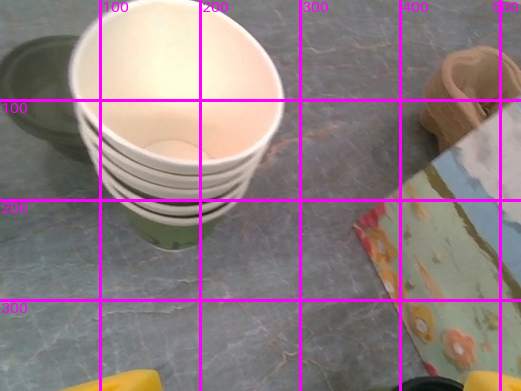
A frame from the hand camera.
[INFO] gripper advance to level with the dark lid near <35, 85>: 22.7 cm
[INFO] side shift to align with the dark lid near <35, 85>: 19.5 cm left
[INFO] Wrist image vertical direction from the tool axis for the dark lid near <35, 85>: up
